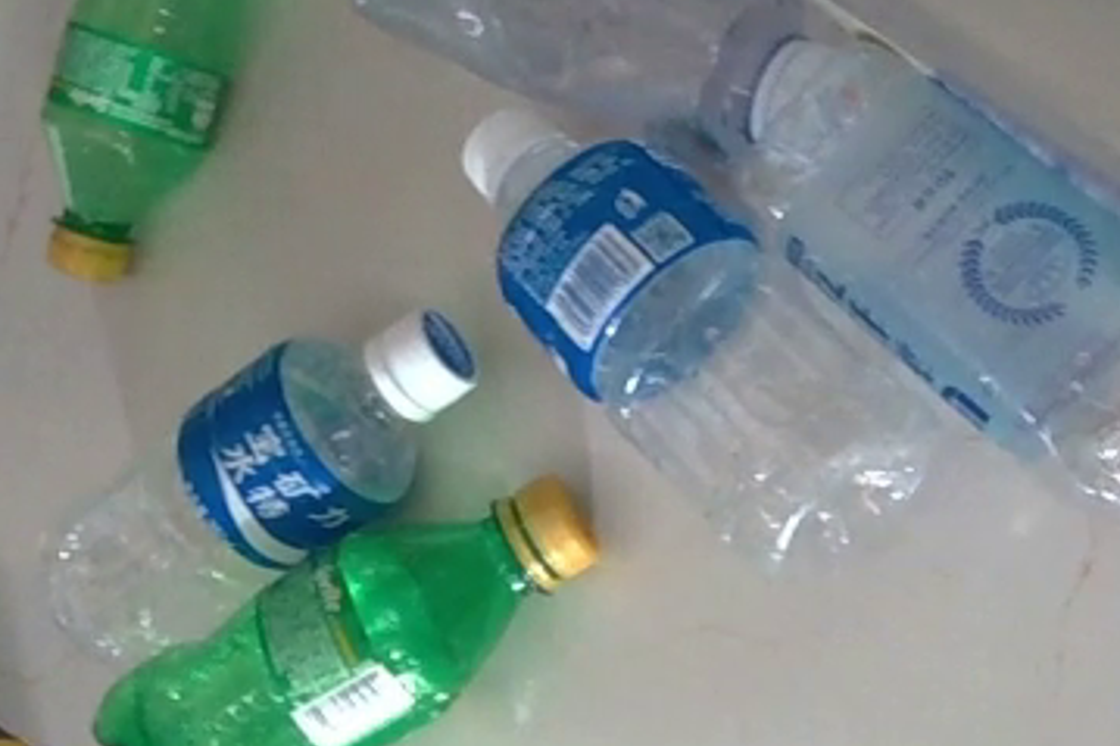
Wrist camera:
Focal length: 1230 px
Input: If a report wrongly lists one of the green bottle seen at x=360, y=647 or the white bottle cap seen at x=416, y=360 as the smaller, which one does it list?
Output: the green bottle
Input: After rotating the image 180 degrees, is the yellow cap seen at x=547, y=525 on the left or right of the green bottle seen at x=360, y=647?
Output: left
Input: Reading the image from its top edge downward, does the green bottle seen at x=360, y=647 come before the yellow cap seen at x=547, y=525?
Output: no
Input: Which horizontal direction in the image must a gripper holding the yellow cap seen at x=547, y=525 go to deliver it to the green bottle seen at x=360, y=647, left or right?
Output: left
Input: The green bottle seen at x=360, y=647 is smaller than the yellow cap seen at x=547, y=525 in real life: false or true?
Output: false
